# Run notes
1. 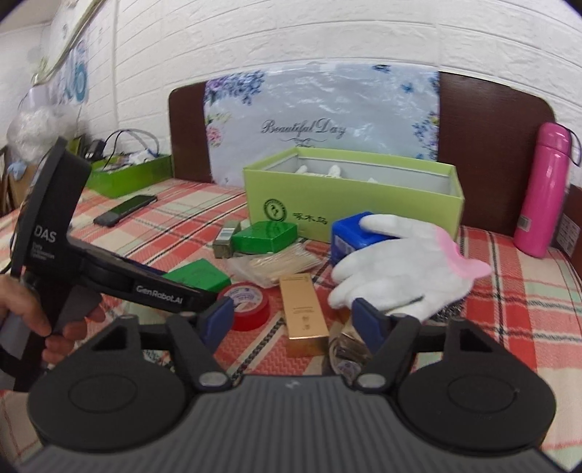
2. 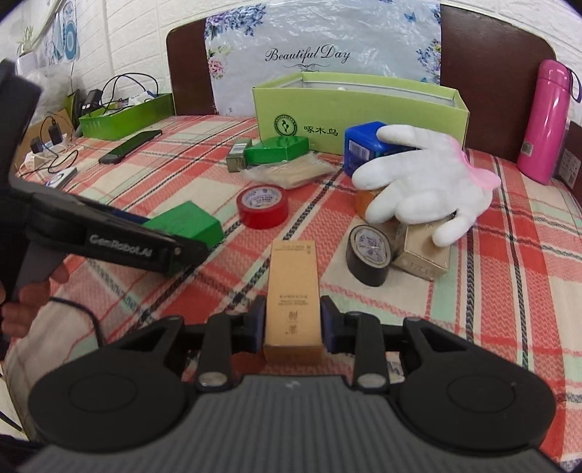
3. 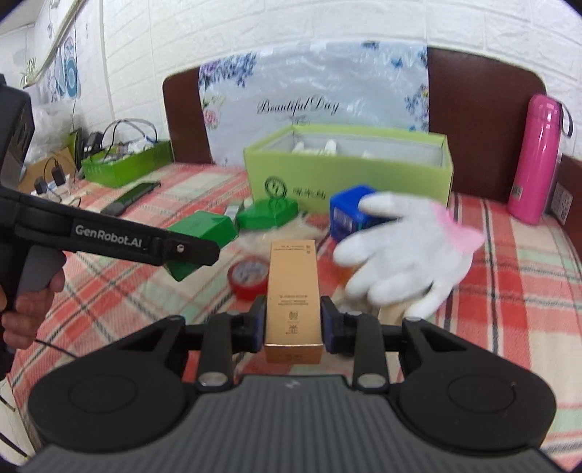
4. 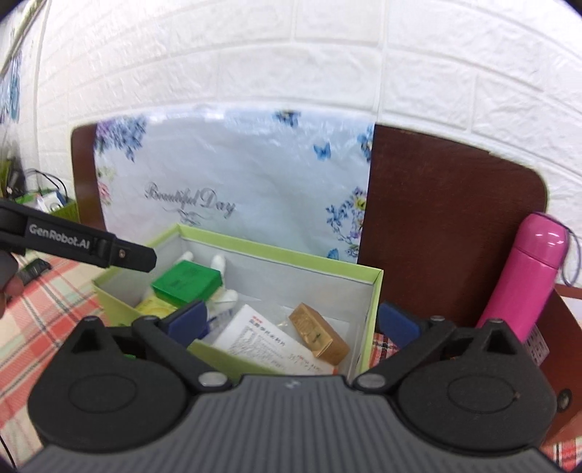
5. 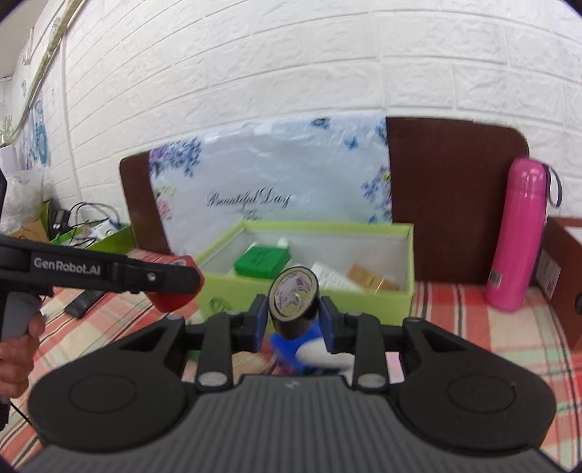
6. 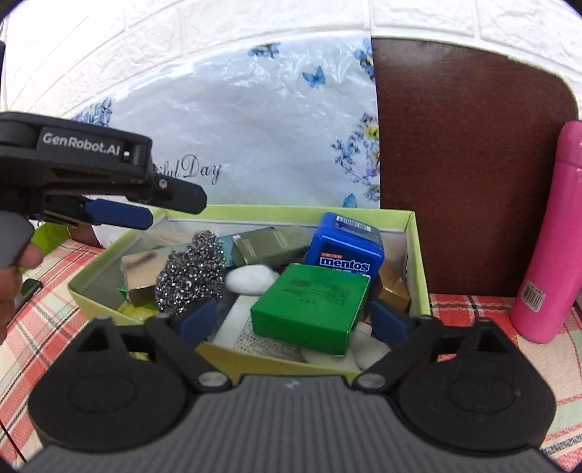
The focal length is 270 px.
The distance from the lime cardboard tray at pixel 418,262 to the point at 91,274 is twenty-eight centimetres.
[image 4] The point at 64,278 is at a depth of thirty-five centimetres.
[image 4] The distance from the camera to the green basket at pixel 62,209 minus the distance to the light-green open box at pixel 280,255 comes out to seventeen centimetres.
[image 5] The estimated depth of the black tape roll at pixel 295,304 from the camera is thirteen centimetres.
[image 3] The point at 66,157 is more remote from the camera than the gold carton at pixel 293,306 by sixty-eight centimetres.
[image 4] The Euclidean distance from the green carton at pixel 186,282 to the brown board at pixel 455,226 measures twenty-nine centimetres.
